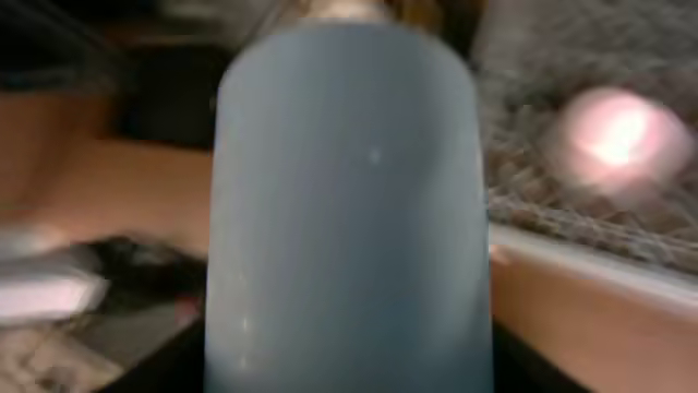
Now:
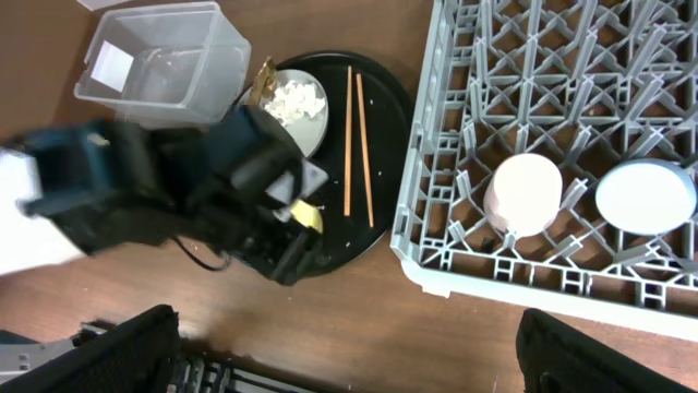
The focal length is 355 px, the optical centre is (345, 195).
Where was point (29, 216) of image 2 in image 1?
moved
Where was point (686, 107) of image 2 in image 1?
out of view
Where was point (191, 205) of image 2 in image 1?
moved
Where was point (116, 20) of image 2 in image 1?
out of view
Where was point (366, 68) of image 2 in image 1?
out of view
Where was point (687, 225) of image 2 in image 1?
out of view
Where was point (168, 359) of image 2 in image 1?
on the gripper
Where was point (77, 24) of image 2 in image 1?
out of view
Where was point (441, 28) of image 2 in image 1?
out of view
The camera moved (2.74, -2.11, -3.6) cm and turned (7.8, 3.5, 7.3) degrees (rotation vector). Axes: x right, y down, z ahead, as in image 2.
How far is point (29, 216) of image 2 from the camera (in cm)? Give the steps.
Same point in image 1: it moved, so can't triangulate
Estimated depth ~ 19.2 cm
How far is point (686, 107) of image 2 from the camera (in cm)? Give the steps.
Same point in image 1: out of view, so can't triangulate
Estimated depth ~ 37.3 cm
